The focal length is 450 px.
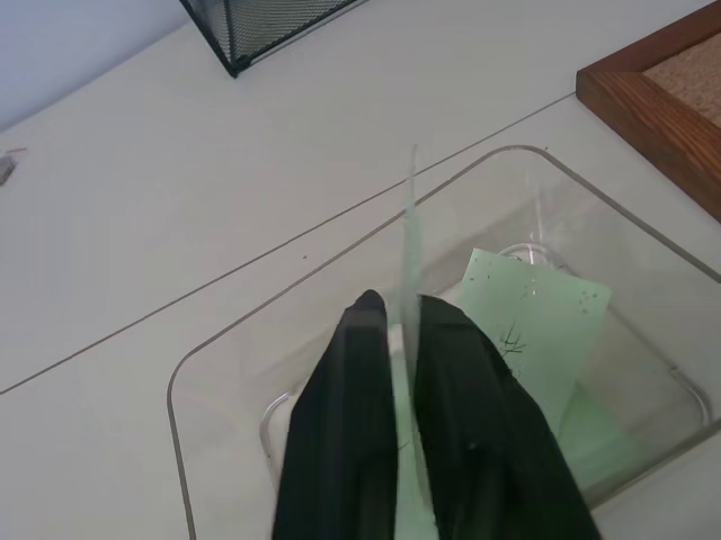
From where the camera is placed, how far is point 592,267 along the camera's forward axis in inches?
6.60

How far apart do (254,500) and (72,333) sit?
17.8 centimetres

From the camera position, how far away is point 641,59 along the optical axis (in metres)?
0.206

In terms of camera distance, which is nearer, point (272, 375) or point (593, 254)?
point (593, 254)

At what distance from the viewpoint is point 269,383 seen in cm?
19.6

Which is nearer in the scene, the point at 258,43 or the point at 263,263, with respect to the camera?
the point at 263,263

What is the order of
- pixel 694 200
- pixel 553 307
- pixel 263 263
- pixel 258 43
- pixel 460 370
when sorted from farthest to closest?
pixel 258 43 → pixel 263 263 → pixel 694 200 → pixel 553 307 → pixel 460 370

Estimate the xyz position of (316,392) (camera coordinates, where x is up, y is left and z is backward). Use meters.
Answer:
(-0.019, 0.007, -0.073)

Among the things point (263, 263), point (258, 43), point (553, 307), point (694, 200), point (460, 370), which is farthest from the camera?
point (258, 43)

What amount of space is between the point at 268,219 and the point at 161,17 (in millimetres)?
317

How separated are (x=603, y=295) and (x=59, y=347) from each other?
297 millimetres

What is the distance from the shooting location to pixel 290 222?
24.7 centimetres

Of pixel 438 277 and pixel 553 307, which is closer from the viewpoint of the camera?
pixel 553 307

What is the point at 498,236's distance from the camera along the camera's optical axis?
0.634 ft

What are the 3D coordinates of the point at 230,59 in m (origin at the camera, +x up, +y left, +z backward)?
(0.176, 0.107, -0.356)

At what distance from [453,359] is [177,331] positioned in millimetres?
201

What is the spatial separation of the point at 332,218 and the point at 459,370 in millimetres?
175

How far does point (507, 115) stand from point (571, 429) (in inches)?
6.20

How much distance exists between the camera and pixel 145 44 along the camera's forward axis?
17.44 inches

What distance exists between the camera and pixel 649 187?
0.176m

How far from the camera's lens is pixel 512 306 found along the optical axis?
6.00 inches

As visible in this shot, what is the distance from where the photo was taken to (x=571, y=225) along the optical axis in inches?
7.09

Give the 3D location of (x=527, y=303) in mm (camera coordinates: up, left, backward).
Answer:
(-10, -57, -150)
